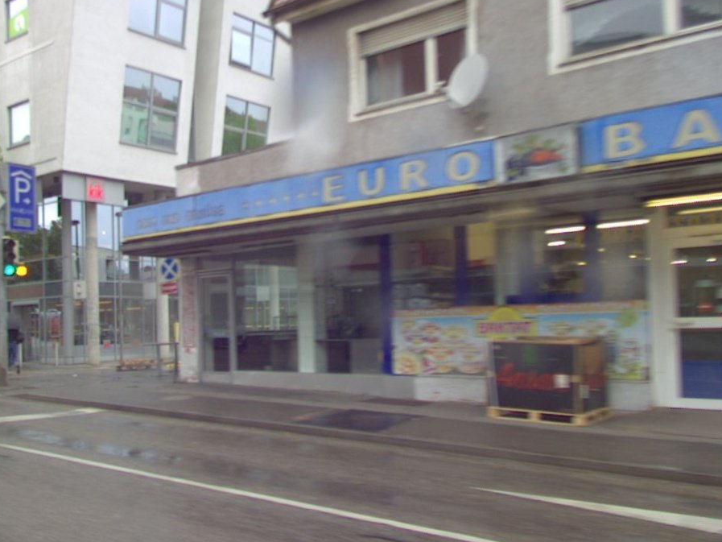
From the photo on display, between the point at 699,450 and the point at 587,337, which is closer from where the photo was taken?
the point at 699,450

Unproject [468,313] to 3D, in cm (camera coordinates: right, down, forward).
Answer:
(152, 61, 1223)

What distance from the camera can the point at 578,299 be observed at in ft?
37.3

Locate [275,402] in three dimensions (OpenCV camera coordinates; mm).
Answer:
(-1336, 1984, 12427)

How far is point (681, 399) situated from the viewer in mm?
10611

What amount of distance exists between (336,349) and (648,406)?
5845 millimetres

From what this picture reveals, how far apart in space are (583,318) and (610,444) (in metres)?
1.63

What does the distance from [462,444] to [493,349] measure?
143 centimetres

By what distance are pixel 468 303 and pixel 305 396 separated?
10.8 feet

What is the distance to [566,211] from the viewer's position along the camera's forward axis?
11.4m

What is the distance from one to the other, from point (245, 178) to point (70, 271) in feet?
61.5

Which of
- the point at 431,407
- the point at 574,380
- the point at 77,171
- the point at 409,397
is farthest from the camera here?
the point at 77,171

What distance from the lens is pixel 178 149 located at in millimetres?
33547

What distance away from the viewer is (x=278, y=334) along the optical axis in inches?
577

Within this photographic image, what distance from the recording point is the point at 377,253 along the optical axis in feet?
43.4

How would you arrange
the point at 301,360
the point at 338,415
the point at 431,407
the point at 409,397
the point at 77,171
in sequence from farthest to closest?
the point at 77,171 > the point at 301,360 > the point at 409,397 > the point at 431,407 > the point at 338,415

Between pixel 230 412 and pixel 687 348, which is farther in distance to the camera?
pixel 230 412

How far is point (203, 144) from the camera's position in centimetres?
3553

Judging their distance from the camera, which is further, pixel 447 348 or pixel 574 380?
pixel 447 348

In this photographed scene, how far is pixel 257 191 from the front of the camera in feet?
41.7

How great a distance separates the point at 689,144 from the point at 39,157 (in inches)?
1014

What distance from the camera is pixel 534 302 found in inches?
459

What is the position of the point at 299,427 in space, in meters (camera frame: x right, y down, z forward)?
(-0.79, 1.95, 10.23)
